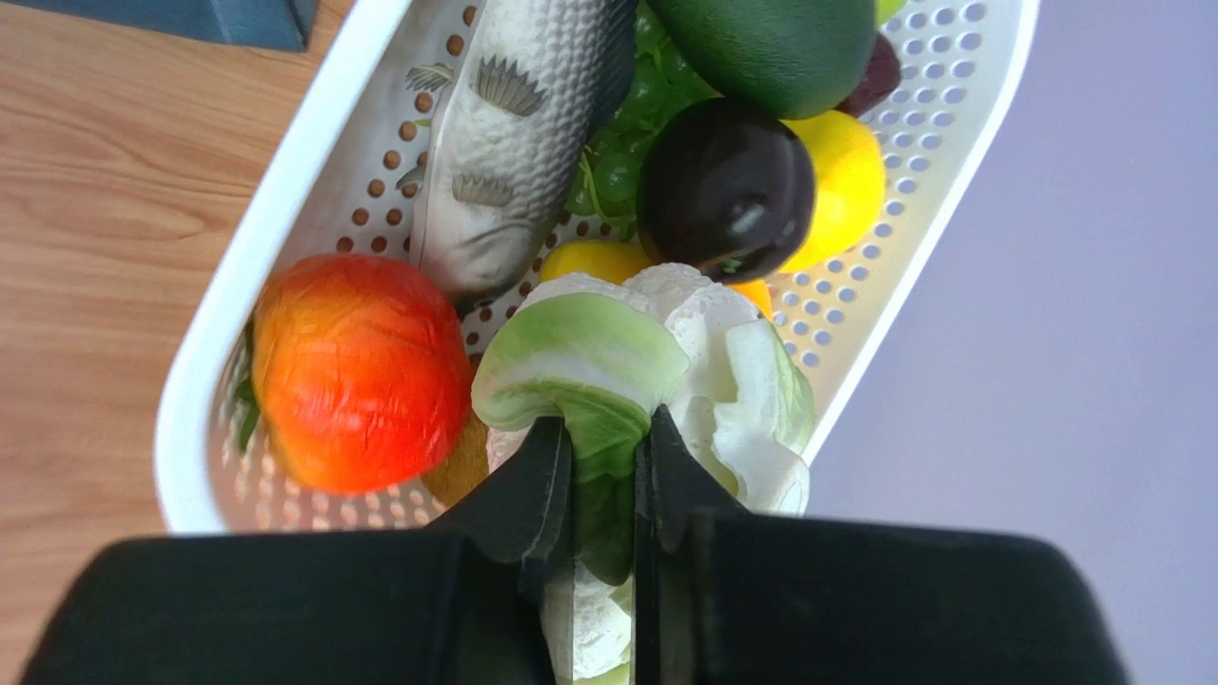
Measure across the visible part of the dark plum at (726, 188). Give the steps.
Real span ≈ 6.0 cm
Opposite edges: (646, 161), (812, 218)
Span in pixels = √((812 − 646)² + (218 − 161)²) = 176 px
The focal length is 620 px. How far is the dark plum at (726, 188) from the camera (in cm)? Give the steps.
Distance = focal length × real span ÷ span in pixels = 620 × 6.0 ÷ 176 = 21.1 cm
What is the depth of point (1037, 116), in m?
0.325
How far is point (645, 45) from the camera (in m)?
0.222
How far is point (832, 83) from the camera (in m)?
0.208
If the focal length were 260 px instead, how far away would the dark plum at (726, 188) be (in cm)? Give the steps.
Distance = focal length × real span ÷ span in pixels = 260 × 6.0 ÷ 176 = 8.9 cm
